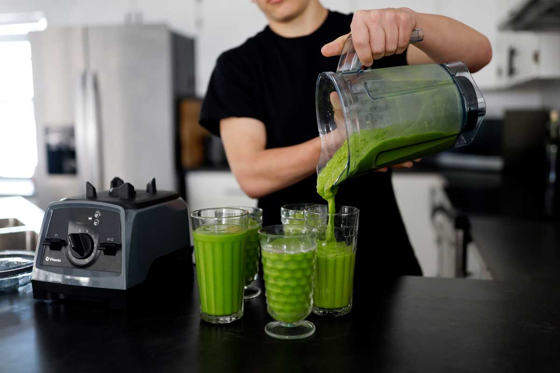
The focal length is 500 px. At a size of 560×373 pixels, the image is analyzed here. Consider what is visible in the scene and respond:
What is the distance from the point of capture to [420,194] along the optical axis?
2.97 metres

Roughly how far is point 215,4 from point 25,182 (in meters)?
2.01

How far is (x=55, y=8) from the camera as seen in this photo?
3801 mm

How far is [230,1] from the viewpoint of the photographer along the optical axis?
344 centimetres

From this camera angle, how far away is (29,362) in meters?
0.71

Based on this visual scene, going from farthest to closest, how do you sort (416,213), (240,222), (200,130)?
(200,130) > (416,213) > (240,222)

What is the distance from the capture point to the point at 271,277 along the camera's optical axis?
0.77 meters

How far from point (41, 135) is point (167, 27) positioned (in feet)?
3.75

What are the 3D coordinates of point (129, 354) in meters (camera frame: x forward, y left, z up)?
(0.72, 0.22, -0.24)

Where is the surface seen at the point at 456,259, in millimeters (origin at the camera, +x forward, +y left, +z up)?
(2016, -713, -294)

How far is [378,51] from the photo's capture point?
0.85 m

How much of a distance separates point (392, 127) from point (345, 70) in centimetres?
13

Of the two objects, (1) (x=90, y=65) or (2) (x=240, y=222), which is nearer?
(2) (x=240, y=222)

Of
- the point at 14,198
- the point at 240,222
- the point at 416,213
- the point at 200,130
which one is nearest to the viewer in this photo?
the point at 240,222

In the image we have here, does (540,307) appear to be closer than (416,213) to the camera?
Yes

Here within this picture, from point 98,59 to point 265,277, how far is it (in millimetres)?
2866

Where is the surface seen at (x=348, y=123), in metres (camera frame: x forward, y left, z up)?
(0.78, -0.11, 0.10)

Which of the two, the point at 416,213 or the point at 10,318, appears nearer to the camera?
the point at 10,318

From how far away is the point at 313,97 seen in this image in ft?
4.61

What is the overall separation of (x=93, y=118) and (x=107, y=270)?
100 inches

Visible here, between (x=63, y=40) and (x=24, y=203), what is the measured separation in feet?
6.81

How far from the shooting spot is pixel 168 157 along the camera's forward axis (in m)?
3.25

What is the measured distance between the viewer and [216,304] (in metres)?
0.81
